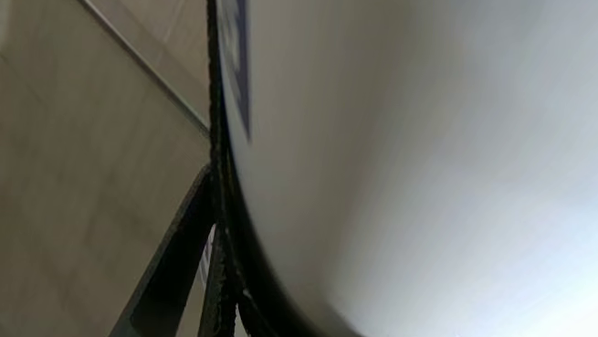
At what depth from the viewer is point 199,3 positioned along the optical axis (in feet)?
2.079

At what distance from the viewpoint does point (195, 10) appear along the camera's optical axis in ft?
2.088

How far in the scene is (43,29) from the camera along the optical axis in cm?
76.4

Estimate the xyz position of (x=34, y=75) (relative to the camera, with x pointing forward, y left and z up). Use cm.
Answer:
(80.8, 36.5, 12.8)

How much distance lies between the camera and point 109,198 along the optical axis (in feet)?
2.553

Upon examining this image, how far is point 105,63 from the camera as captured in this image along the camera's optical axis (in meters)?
0.717

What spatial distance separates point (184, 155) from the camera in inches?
26.94

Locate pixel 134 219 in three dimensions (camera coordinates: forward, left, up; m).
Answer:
(0.759, 0.215, -0.066)

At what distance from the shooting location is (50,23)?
752mm

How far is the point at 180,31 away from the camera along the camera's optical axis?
66.1cm

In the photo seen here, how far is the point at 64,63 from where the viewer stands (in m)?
0.763
